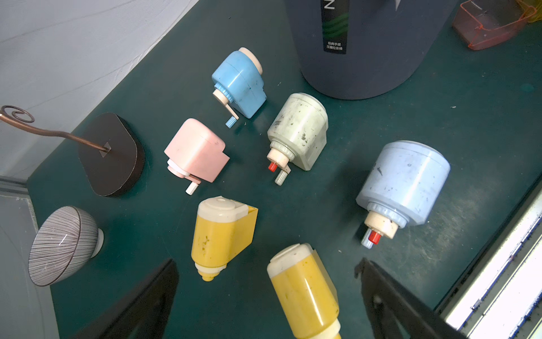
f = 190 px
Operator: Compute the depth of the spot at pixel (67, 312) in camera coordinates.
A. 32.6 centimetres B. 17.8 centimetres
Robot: A.
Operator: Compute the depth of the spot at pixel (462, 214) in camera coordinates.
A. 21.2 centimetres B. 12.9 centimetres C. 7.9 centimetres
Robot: A.
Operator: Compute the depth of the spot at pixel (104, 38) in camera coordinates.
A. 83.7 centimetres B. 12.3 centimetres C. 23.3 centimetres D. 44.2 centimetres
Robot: D.
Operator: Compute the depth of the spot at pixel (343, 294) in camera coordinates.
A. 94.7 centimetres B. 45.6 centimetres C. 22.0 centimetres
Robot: C.
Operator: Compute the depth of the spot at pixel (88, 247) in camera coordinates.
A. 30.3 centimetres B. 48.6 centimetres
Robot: A.
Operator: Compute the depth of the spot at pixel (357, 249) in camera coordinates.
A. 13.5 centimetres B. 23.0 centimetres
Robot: B.
